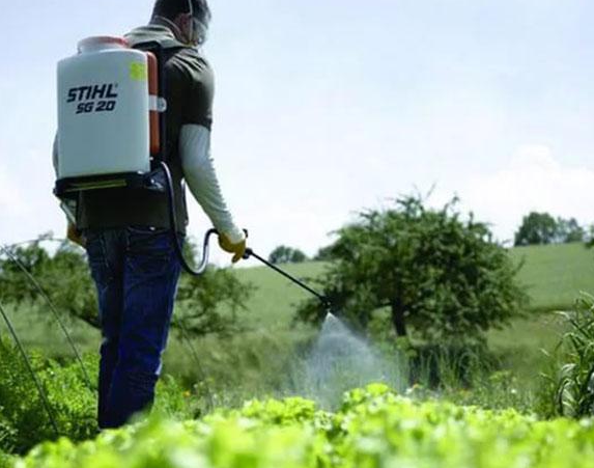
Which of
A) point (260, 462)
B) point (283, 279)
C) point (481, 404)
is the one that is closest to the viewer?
point (260, 462)

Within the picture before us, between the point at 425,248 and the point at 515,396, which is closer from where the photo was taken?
the point at 515,396

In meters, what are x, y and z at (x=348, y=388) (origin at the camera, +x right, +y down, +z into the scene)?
(0.32, 0.96, 6.68)

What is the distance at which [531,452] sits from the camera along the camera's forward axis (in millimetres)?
1831

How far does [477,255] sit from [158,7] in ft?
39.3

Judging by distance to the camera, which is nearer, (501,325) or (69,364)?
(69,364)

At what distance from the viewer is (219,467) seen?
133 cm

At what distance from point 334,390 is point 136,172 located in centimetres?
301

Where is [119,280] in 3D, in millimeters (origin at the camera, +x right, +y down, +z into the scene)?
(-744, 196, 4509)

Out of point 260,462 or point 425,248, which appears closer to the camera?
point 260,462

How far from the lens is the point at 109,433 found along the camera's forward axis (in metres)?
2.09

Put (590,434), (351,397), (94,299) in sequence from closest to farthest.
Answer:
(590,434) < (351,397) < (94,299)

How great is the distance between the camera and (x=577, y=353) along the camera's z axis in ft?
16.1

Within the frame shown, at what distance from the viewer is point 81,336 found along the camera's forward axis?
14.4 meters

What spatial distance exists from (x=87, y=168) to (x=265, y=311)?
1995 cm

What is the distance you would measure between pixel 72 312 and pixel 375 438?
497 inches

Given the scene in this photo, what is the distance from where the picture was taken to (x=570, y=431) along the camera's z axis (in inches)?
76.5

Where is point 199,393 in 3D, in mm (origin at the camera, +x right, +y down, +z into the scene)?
(-860, 1409, 9481)

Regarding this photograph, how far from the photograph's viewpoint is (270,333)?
13264mm

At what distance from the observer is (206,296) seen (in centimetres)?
1418

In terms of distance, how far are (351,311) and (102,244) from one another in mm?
11306

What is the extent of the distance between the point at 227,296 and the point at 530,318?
5.13m

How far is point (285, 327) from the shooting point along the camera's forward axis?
53.1 ft
